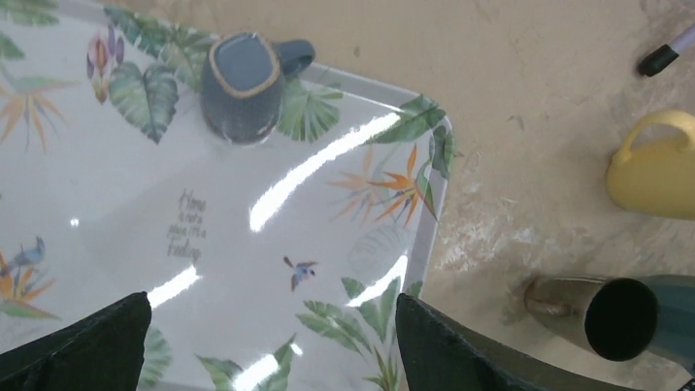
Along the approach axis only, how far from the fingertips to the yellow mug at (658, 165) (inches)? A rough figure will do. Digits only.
8
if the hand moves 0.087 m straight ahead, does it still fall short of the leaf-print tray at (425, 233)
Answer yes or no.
yes
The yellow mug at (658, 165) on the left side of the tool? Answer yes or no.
no
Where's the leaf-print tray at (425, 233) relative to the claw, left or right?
right
